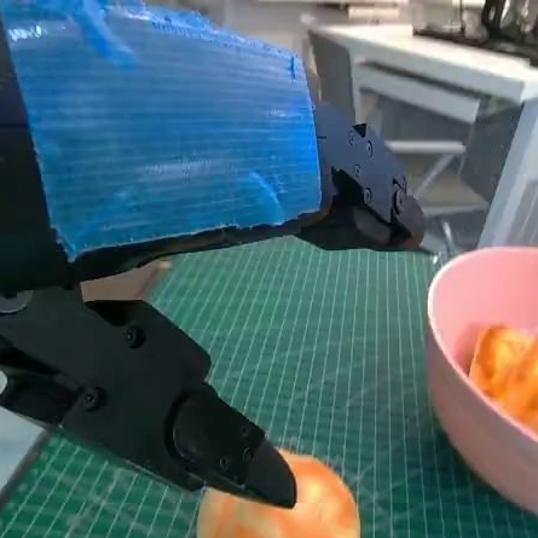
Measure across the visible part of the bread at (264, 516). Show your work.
Actual size ≈ 7.0 cm
Edges: (198, 516), (358, 516)
Apparent size = 358 − 198 = 160 px
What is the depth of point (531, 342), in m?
0.300
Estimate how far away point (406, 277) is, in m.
0.459
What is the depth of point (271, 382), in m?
0.328
